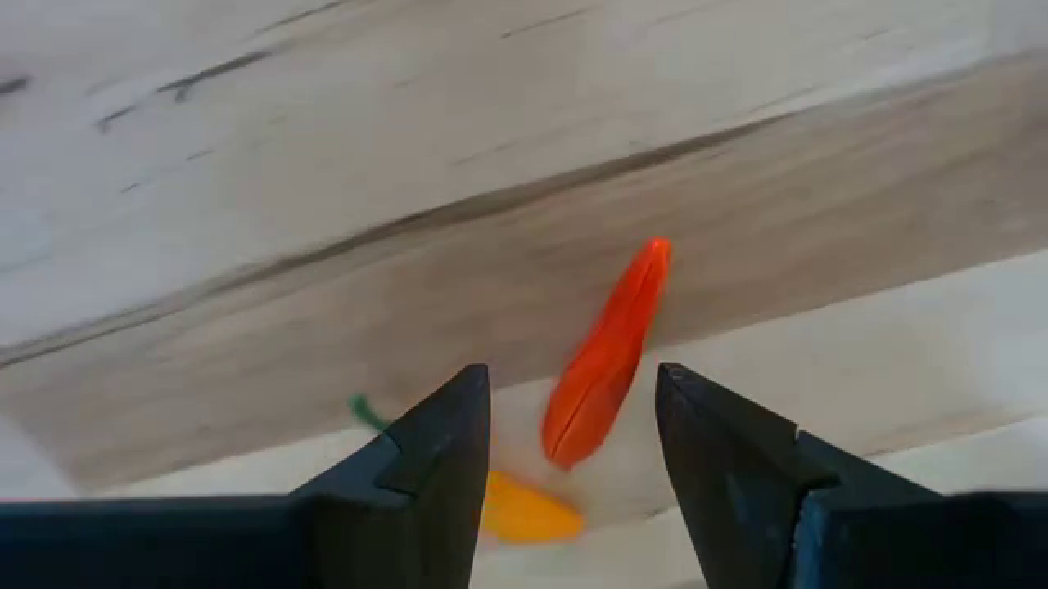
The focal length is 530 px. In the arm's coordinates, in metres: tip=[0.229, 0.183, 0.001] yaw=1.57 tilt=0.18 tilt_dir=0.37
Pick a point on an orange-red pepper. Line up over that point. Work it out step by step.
Orange-red pepper: pixel (609, 347)
Spot straight below the gripper: (585, 378)
Error right in the picture ≈ 0.005 m
Error up in the picture ≈ 0.007 m
Picture right, in the arm's axes = (cos(yaw), sin(yaw)) = (cos(1.57), sin(1.57)) = (0.001, 1.000)
Picture up, in the arm's axes = (-sin(yaw), cos(yaw)) = (-1.000, 0.001)
Move = error right × picture right + error up × picture up = 0.005 × (0.001, 1.000) + 0.007 × (-1.000, 0.001) = (-0.007, 0.005) m
Target = tip + move = (0.229, 0.183) + (-0.007, 0.005) = (0.222, 0.188) m
Length of the move = √((-0.007)² + 0.005²) = 0.009 m
Already lined up (within 0.02 m)? 0.009 < 0.02, so yes
